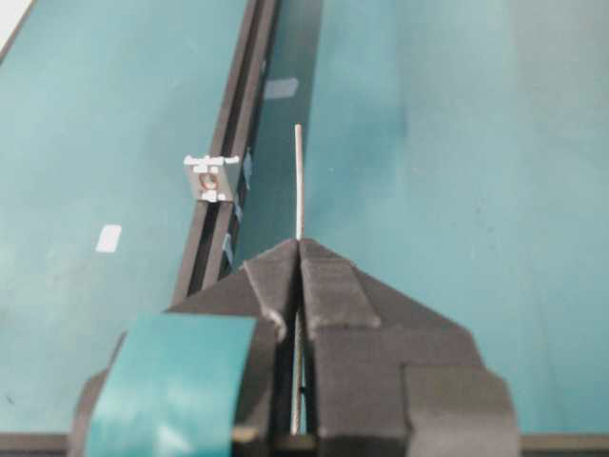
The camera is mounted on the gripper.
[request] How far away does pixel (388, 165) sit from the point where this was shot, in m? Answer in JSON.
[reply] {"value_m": 0.364}
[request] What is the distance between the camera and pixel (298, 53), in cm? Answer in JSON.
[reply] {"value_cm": 43.3}
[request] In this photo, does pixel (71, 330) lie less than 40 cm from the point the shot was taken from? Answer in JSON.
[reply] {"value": true}
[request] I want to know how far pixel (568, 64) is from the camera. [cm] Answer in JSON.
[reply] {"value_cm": 40.6}
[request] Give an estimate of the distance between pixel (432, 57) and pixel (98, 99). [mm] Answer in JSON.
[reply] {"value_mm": 227}
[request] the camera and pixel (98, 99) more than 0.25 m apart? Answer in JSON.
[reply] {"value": true}
